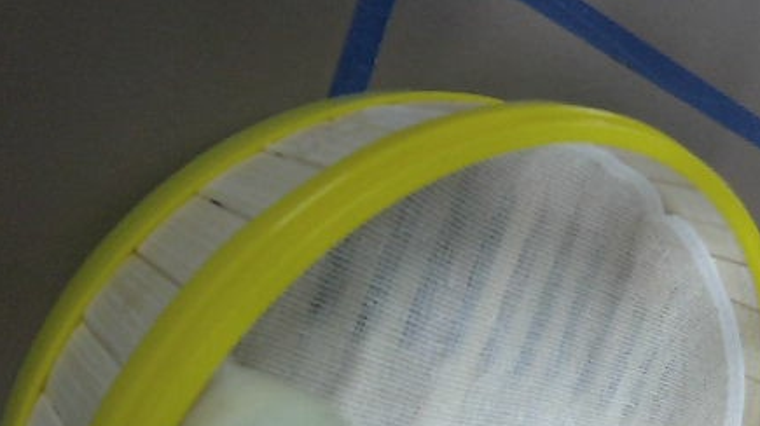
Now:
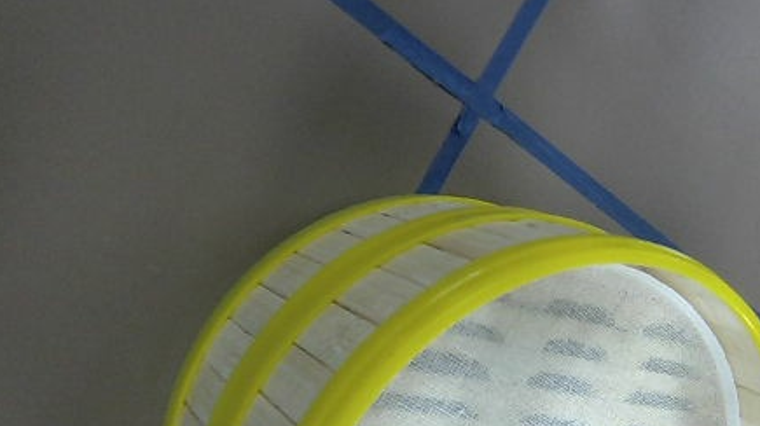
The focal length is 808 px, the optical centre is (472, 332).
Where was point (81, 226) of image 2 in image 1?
out of view
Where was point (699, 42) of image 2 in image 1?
out of view
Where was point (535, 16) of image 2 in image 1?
out of view
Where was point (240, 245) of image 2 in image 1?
[38, 250]
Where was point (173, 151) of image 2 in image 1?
out of view
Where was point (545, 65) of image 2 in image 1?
out of view
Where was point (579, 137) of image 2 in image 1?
out of view
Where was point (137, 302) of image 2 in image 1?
out of view
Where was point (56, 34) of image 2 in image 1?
out of view
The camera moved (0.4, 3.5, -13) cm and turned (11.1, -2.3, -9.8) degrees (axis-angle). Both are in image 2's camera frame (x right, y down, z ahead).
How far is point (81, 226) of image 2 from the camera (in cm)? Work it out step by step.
Match in image 1: out of view, so can't triangulate
Depth ≈ 27.9 cm
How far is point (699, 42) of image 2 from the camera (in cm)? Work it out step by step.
Match in image 1: out of view, so can't triangulate
Depth ≈ 40.5 cm
